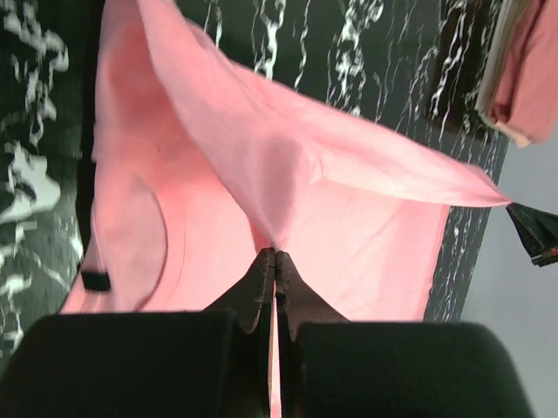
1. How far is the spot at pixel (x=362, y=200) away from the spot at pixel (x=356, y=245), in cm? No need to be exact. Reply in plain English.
Best guess: 6 centimeters.
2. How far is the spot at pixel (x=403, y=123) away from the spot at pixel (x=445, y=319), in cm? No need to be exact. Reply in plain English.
Best guess: 52 centimeters.
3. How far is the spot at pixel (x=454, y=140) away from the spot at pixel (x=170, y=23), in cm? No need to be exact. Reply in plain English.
Best guess: 51 centimeters.
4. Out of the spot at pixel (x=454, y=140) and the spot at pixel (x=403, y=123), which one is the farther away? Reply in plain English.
The spot at pixel (x=454, y=140), I'd say.
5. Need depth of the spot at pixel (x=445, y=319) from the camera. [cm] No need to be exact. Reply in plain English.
It's about 76 centimeters away.
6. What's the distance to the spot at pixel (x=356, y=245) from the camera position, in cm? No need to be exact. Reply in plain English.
Roughly 44 centimeters from the viewpoint.
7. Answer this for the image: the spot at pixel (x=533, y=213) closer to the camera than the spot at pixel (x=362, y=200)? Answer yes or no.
No.
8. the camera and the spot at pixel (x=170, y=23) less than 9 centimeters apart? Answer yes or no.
No.
